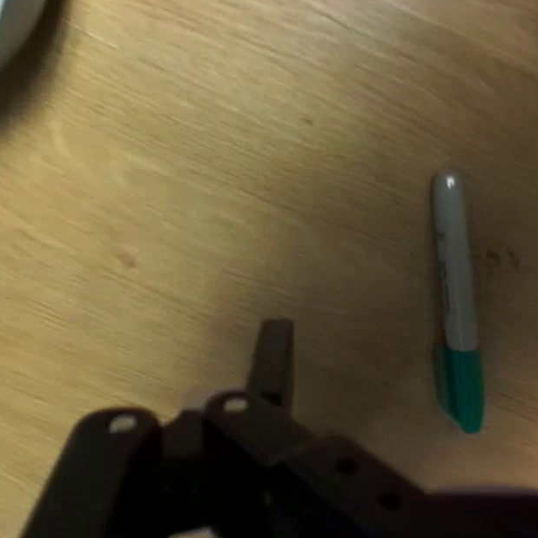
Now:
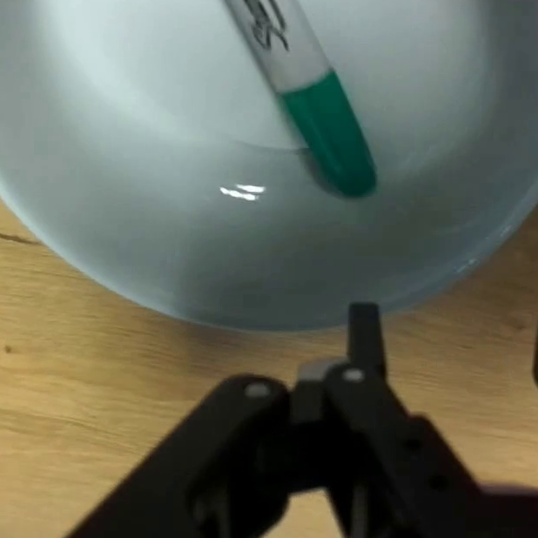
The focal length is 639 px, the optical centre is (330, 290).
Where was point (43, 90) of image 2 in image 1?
out of view
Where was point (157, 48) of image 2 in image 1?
out of view
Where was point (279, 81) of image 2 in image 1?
out of view
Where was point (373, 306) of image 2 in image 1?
moved
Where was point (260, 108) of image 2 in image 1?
out of view
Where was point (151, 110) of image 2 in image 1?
out of view
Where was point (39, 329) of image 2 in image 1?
out of view
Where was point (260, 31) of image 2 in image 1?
out of view
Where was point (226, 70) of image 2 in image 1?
out of view
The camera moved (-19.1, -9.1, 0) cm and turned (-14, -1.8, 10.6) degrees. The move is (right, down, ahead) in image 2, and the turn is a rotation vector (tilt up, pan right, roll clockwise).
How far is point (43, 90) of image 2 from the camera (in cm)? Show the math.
Same point in image 1: out of view, so can't triangulate
Depth by eye: about 20.7 cm
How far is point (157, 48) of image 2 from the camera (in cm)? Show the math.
Same point in image 1: out of view, so can't triangulate
Depth by eye: about 22.3 cm
